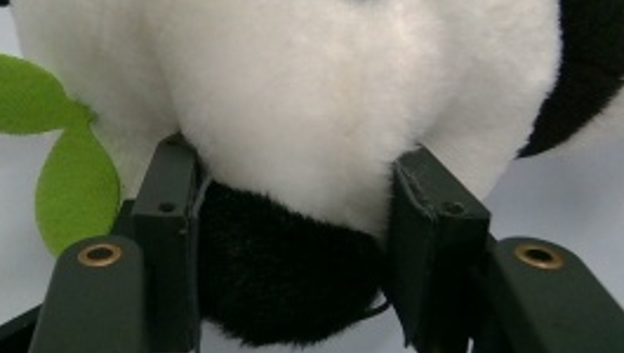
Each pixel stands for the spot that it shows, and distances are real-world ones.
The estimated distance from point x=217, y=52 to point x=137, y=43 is two centimetres.
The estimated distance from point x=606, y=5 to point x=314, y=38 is eight centimetres.
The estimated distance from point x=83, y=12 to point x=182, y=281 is seven centimetres.
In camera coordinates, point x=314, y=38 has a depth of ten centimetres.
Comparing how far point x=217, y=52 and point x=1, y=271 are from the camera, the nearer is point x=217, y=52.
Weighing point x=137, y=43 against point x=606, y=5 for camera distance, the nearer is point x=137, y=43.
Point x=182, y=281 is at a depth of eight centimetres.
